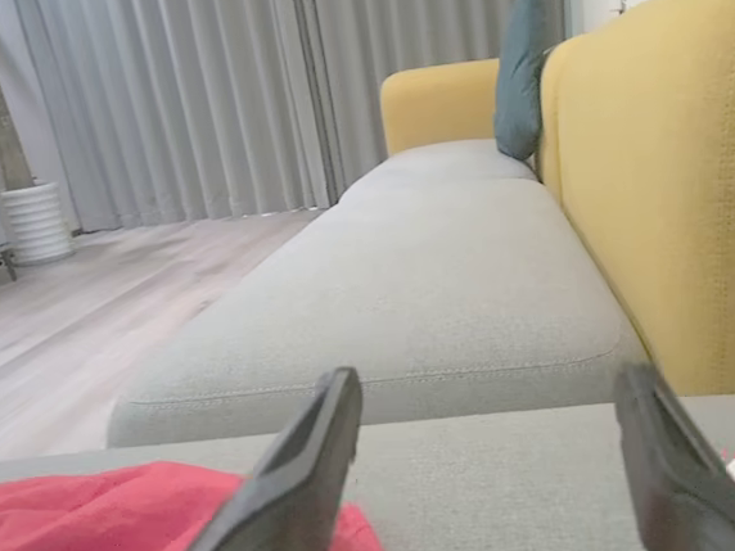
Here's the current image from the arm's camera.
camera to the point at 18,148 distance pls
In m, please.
Roughly 3.49 metres.
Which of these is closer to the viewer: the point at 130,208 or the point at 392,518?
The point at 392,518.
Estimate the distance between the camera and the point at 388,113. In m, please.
Roughly 2.94 metres.
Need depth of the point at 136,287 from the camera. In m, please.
Roughly 2.63 metres.
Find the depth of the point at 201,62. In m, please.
Roughly 3.85 metres.
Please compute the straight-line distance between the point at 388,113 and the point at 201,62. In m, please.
Roughly 1.43 metres.
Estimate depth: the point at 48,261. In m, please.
Roughly 3.48 metres.
